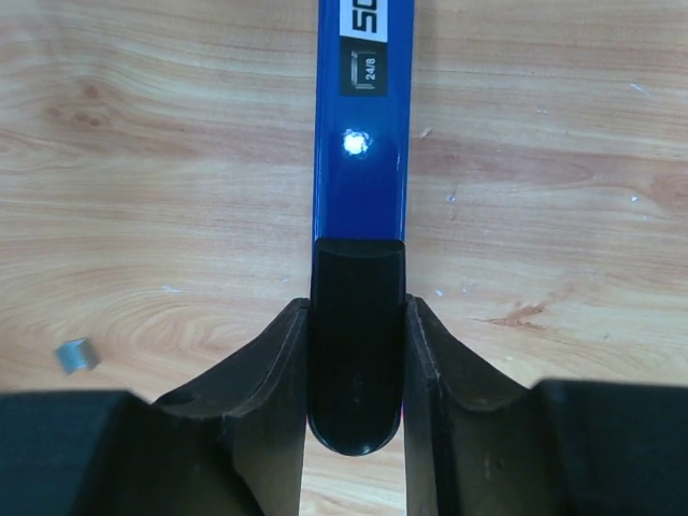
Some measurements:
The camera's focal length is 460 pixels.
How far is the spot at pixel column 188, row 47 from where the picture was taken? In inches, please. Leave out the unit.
6.7
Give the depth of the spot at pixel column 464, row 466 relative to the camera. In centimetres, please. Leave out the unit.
5.3
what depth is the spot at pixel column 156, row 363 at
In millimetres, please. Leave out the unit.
220
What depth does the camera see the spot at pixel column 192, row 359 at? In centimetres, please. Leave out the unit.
21.7
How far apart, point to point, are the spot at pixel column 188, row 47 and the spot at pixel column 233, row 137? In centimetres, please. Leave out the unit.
3.5
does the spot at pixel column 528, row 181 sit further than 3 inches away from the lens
Yes
